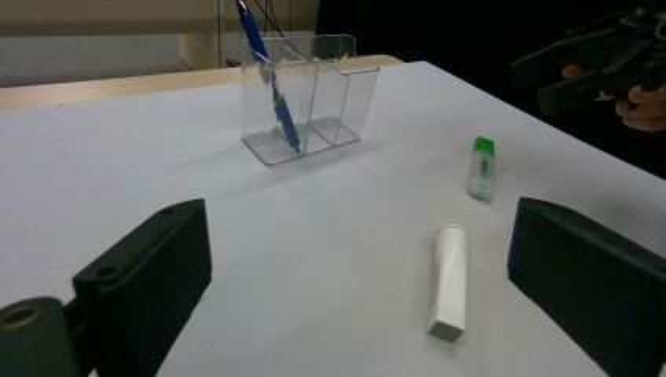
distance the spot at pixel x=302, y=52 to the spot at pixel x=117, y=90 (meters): 0.26
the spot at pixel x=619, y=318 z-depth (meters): 0.06
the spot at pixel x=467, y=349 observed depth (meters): 0.22
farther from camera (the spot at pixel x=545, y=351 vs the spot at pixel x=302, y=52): spot at pixel x=302, y=52
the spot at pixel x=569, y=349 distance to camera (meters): 0.23
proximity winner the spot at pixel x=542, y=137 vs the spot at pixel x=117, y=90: spot at pixel x=117, y=90
